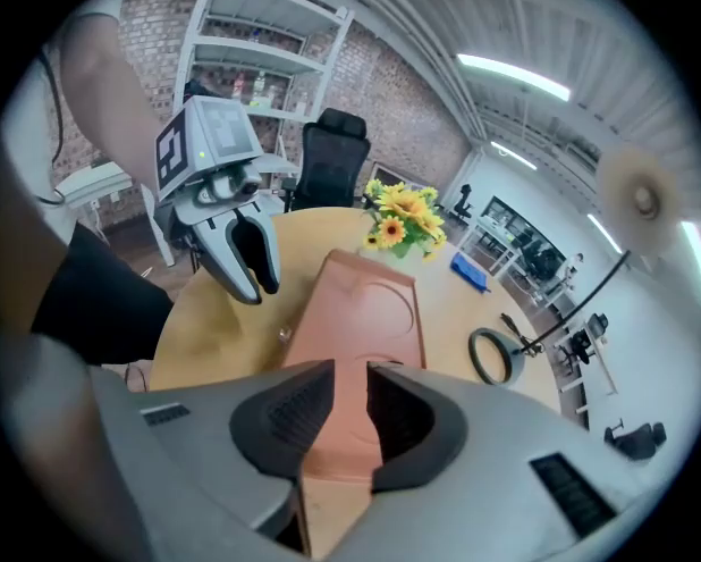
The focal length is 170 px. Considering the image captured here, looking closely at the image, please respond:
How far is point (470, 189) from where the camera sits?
3.665 metres

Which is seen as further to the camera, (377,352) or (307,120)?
(307,120)

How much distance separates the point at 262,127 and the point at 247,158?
1.889 metres

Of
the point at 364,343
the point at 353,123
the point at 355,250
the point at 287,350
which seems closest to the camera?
the point at 287,350

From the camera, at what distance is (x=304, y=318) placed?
6.03 inches

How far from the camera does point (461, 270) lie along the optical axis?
0.454 metres

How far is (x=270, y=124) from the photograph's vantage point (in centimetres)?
122.2

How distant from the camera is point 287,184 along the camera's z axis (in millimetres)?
834

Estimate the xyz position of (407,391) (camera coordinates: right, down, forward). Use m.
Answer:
(0.026, 0.050, 0.068)

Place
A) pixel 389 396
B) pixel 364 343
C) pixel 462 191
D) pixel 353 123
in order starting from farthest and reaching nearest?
1. pixel 462 191
2. pixel 353 123
3. pixel 364 343
4. pixel 389 396

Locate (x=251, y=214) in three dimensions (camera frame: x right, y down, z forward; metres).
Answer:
(-0.114, -0.076, 0.173)

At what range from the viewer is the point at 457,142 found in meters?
3.057

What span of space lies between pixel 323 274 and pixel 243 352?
126mm

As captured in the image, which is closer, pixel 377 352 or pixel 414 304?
pixel 377 352

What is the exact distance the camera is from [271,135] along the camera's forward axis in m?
1.319

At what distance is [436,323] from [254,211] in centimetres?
32.9

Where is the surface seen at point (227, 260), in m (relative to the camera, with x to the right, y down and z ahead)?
(-0.117, -0.019, 0.142)

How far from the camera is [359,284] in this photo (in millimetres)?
208

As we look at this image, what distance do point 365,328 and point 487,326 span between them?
34.3cm

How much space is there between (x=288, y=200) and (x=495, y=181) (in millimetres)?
5212

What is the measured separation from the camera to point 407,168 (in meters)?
2.883

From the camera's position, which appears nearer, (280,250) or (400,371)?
(400,371)

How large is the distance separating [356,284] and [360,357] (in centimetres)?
9.0
